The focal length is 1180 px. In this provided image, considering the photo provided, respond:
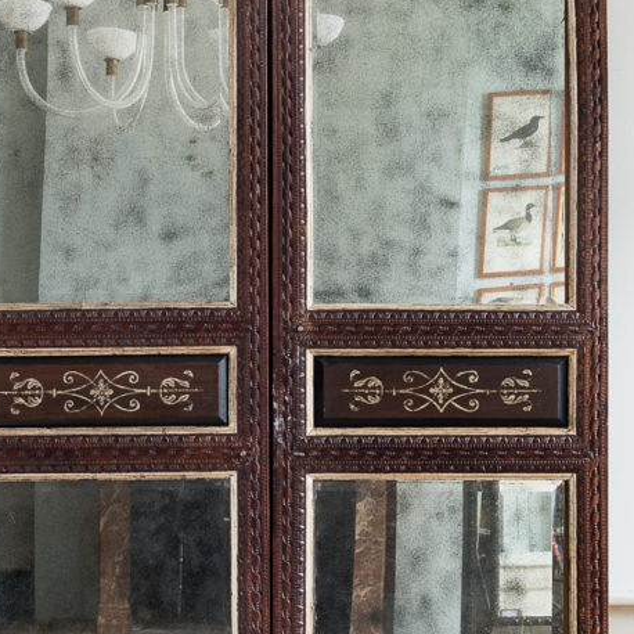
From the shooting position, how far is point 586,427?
216cm

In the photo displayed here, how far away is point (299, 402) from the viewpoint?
83.9 inches

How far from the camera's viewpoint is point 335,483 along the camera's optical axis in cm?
213

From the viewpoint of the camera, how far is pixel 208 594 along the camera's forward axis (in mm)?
2106

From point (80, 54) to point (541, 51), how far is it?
0.84 meters

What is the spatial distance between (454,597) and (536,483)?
0.83 feet

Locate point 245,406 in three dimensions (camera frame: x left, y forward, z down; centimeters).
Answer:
(13, 212, 16)

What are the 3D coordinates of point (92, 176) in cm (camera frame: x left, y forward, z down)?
(41, 213, -25)

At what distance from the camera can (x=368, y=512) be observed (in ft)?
6.96

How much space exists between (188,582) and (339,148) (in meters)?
0.83

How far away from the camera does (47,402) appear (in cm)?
211

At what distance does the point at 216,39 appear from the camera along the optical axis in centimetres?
215

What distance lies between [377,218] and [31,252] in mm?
630

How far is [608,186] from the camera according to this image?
2.25 meters

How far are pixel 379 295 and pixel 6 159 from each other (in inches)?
28.3

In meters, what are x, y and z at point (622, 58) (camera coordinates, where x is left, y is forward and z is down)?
(-0.58, 2.28, -0.49)

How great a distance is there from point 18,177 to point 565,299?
1.02m

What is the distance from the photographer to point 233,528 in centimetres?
211
